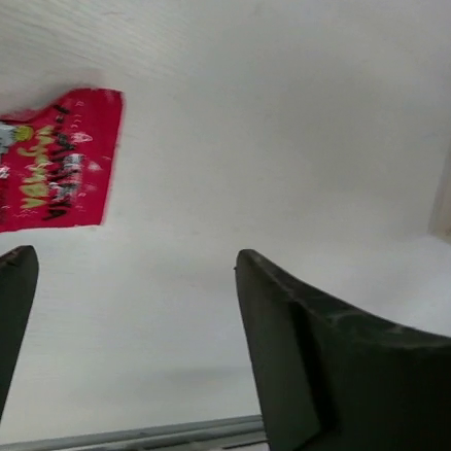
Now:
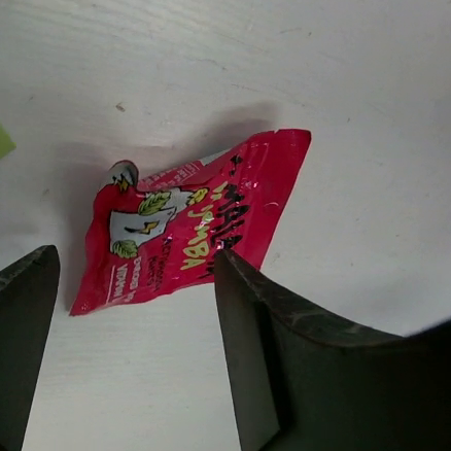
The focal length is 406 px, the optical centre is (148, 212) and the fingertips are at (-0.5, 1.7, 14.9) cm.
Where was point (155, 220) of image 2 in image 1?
out of view
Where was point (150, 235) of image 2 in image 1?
out of view
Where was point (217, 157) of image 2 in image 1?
[46, 106]
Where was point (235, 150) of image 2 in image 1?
[60, 101]
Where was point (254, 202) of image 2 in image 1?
[89, 155]
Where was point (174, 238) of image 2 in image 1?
[9, 173]
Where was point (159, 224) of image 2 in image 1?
out of view
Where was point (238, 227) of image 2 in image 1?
[74, 175]
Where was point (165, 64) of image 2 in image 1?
[0, 23]
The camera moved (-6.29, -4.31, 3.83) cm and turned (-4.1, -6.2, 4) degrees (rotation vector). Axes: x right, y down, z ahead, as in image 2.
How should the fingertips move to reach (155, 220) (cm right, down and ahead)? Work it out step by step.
Same point in image 1: out of view, so can't triangulate
Depth by eye ≈ 16.0 cm
Right of the camera = (x - centre x) · depth / focal length = (155 - 148) · 16.0 / 406 = 0.3 cm
Down from the camera = (y - centre y) · depth / focal length = (220 - 212) · 16.0 / 406 = 0.3 cm
Offset = (right, down, depth) - fingertips = (0.3, 0.3, 16.0) - (-0.5, 1.7, 14.9) = (0.8, -1.4, 1.1) cm
Is that point where the fingertips would close? no
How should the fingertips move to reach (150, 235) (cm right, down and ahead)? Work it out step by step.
Same point in image 1: out of view, so can't triangulate
Depth by eye ≈ 16.5 cm
Right of the camera = (x - centre x) · depth / focal length = (150 - 148) · 16.5 / 406 = 0.1 cm
Down from the camera = (y - centre y) · depth / focal length = (235 - 212) · 16.5 / 406 = 0.9 cm
Offset = (right, down, depth) - fingertips = (0.1, 0.9, 16.5) - (-0.5, 1.7, 14.9) = (0.6, -0.8, 1.6) cm
Is that point where the fingertips would close? no
